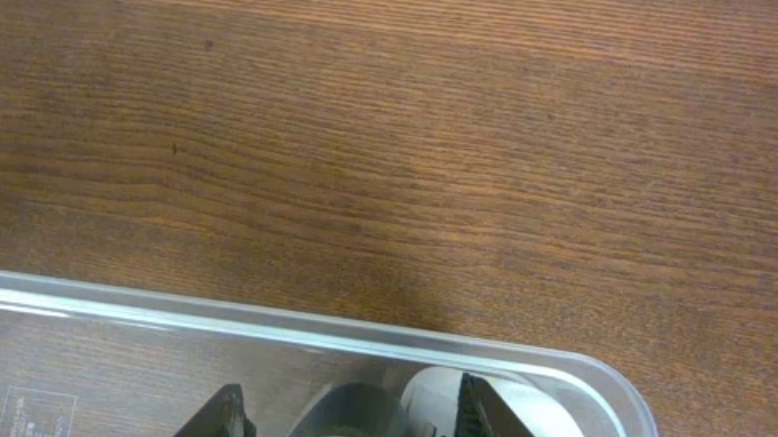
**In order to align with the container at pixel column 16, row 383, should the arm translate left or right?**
Left.

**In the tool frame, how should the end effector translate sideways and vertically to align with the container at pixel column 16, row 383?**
Left by 5.2 inches, then down by 3.2 inches.

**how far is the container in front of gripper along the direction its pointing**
3.8 inches.

